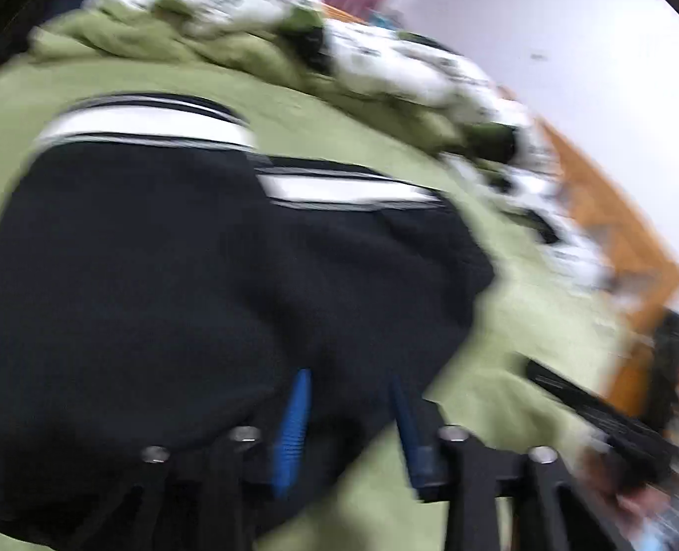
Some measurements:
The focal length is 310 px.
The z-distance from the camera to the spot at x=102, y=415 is 0.080 meters.
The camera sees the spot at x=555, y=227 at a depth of 0.854 meters.
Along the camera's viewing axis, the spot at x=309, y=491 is 0.120 meters out.
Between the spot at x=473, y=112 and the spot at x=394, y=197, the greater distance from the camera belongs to the spot at x=473, y=112.
